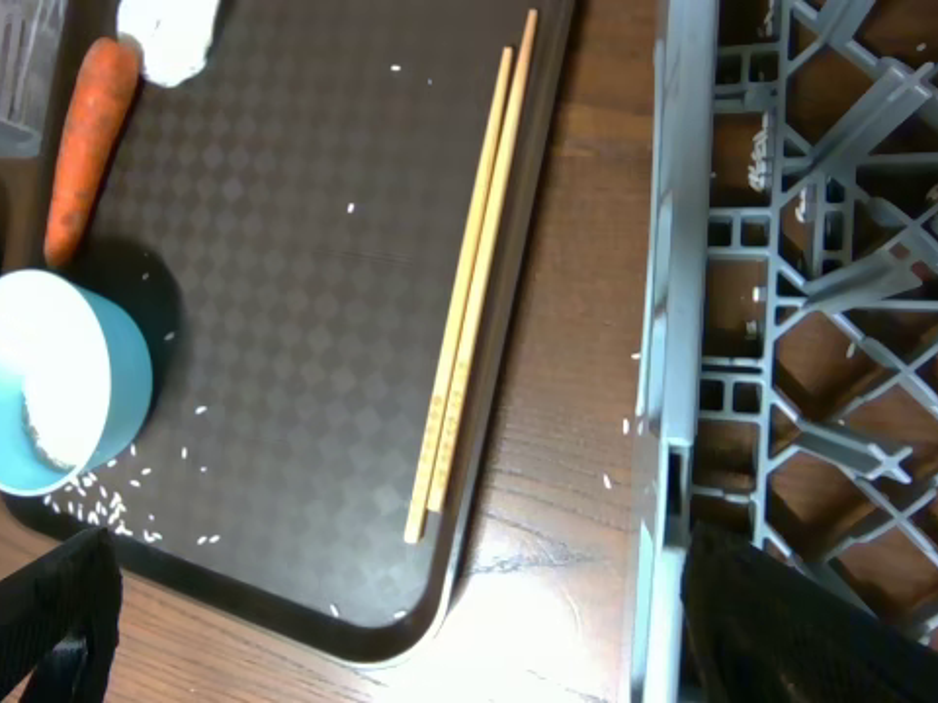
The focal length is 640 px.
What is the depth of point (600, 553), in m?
0.284
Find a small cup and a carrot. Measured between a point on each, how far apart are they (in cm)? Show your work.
Small cup: pixel (42, 330), depth: about 37.1 cm
Carrot: pixel (106, 84), depth: about 35.3 cm
Gap in the image plane: about 14.5 cm
Depth gap = 37.1 - 35.3 = 1.8 cm
Total distance = sqrt(gap in the image plane^2 + depth gap^2) = sqrt(14.5^2 + 1.8^2) = 14.6 cm
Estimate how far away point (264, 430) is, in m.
0.338
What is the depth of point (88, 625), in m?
0.085
